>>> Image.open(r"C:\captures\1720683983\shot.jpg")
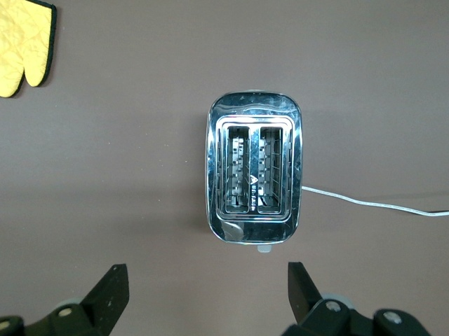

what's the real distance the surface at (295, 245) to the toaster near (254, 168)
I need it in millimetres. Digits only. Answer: 287
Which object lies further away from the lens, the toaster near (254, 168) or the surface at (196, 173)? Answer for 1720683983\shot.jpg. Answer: surface at (196, 173)
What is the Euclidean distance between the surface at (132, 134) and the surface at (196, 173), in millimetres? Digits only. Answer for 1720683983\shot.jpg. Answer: 170
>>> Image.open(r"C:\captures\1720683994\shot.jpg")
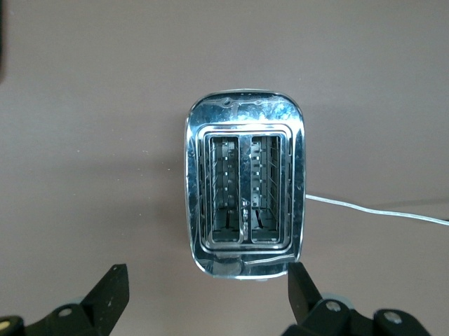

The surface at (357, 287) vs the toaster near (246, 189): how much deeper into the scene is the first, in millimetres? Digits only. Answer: 208
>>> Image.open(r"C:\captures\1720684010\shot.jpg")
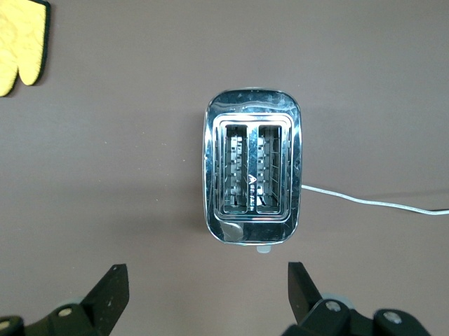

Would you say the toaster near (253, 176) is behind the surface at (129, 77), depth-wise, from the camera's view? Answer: No.
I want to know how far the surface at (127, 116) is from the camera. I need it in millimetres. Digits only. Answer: 603
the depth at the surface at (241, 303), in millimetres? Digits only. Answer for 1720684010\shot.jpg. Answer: 629
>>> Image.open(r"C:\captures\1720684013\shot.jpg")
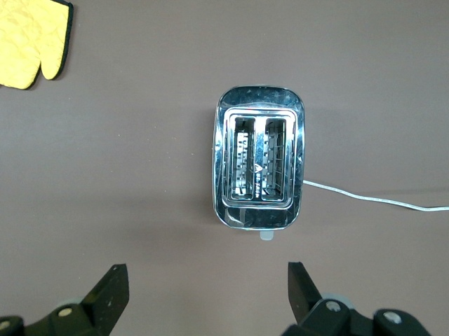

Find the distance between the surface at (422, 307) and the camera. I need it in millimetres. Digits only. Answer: 645
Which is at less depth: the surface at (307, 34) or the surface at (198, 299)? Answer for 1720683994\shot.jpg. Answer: surface at (307, 34)
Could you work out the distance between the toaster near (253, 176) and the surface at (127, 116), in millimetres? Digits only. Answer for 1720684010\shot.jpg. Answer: 343
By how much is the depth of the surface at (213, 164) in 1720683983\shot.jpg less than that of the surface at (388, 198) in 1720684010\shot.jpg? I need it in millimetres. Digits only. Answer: 167
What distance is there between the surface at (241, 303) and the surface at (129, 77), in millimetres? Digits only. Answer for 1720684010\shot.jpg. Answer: 574
